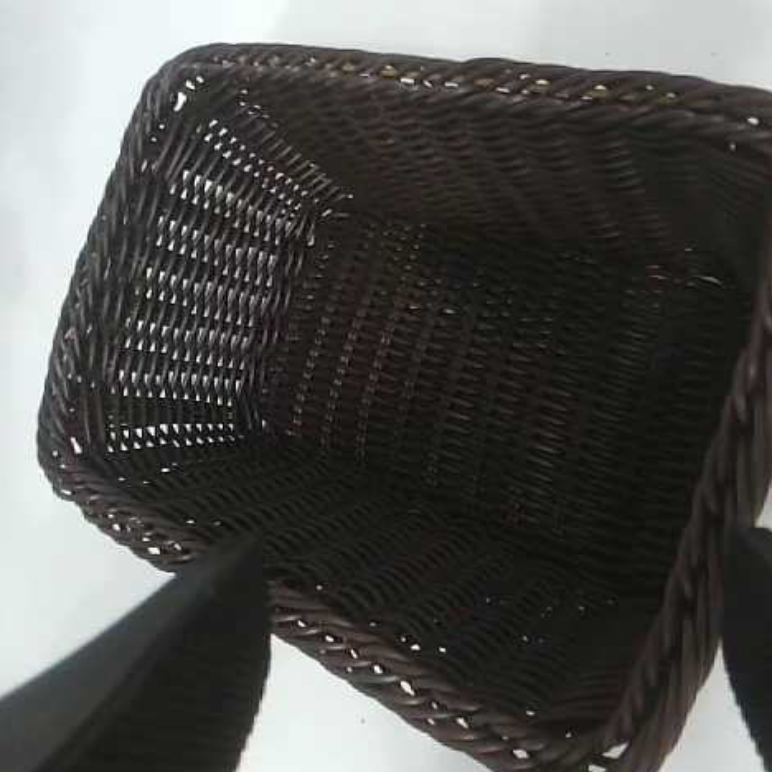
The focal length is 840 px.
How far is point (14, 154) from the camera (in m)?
0.588
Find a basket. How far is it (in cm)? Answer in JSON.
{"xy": [442, 398], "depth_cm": 37.6}
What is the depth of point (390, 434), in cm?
38.3
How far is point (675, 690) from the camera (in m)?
0.199
